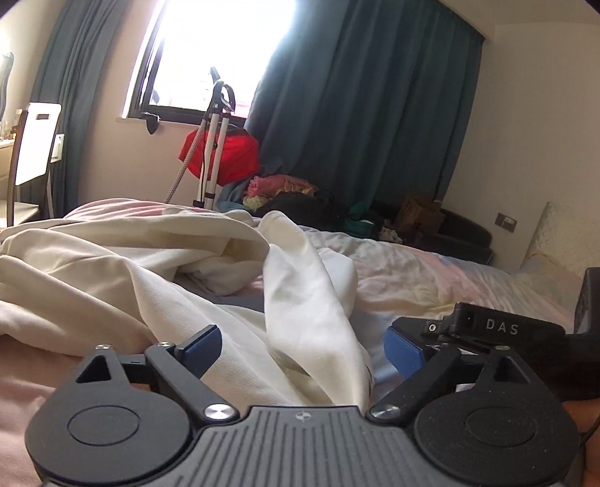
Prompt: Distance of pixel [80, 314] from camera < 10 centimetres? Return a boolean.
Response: false

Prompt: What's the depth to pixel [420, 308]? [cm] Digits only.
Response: 56

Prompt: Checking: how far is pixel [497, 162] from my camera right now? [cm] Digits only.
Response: 162

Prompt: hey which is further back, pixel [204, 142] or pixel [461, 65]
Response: pixel [461, 65]

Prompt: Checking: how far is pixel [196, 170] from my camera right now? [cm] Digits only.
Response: 133

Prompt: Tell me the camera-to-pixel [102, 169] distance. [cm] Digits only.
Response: 146

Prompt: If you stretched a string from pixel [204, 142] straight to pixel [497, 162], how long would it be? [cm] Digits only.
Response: 191

